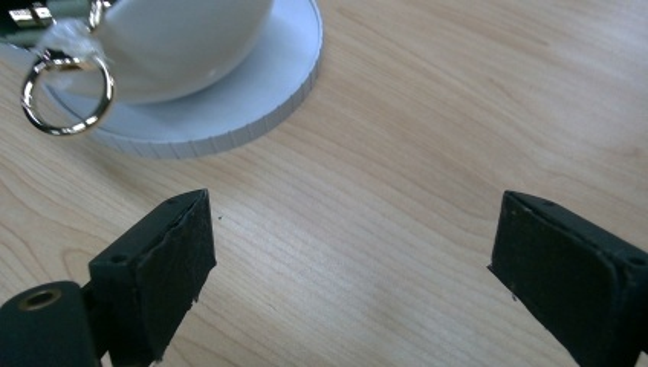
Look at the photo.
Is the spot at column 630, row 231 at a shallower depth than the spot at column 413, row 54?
yes

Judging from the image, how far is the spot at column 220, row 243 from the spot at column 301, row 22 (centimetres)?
approximately 14.7 centimetres

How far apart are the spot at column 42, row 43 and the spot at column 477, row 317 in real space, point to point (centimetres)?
approximately 19.9 centimetres

